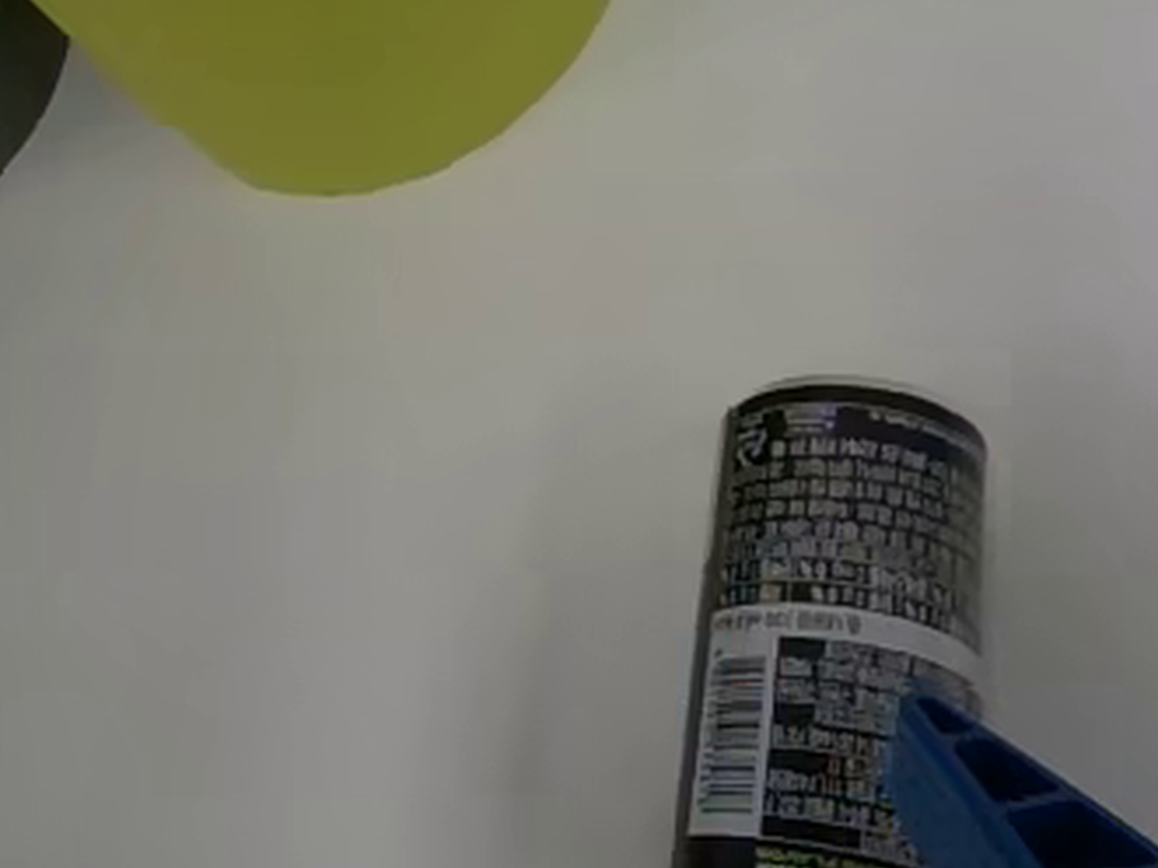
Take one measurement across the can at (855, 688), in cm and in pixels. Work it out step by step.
Actual span ≈ 4.9 cm
Endpoints: (695, 679), (978, 696)
Span in the image = √((978 − 695)² + (696 − 679)²) = 284 px
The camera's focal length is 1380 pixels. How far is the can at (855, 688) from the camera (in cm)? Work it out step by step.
Distance from the camera = focal length × actual span / span in the image = 1380 × 4.9 / 284 = 23.8 cm
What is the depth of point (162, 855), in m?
0.334
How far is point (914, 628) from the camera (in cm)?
24.2
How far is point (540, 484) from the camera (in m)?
0.341
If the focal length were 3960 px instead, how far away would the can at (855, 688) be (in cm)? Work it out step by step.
Distance from the camera = focal length × actual span / span in the image = 3960 × 4.9 / 284 = 68.3 cm
